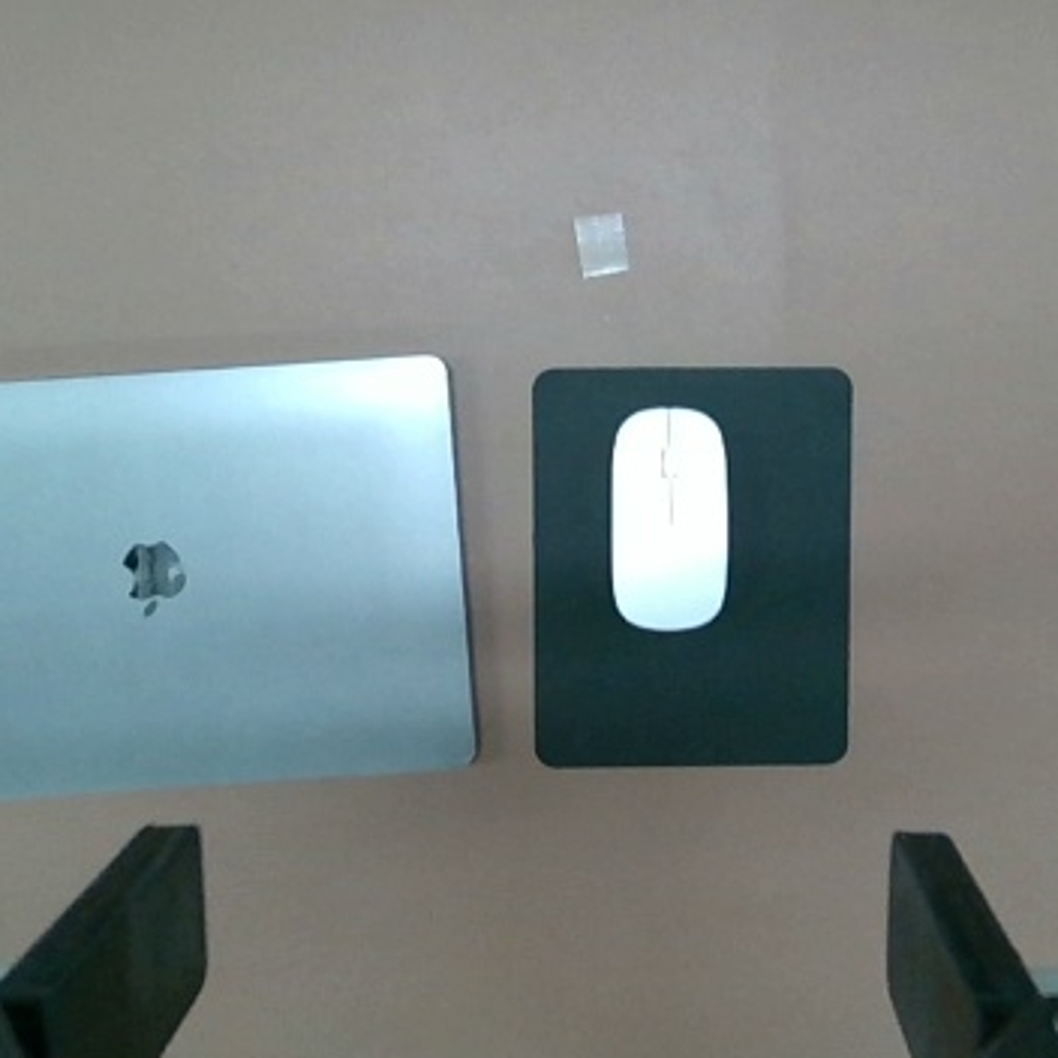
Which sits closer to the frame's right border: the laptop or the mouse?
The mouse

To describe the mouse compared to the laptop in real life, which word is inaccurate, bigger or smaller?
Bigger

Would it be false to say the laptop is to the left of the mouse from the camera's view?
No

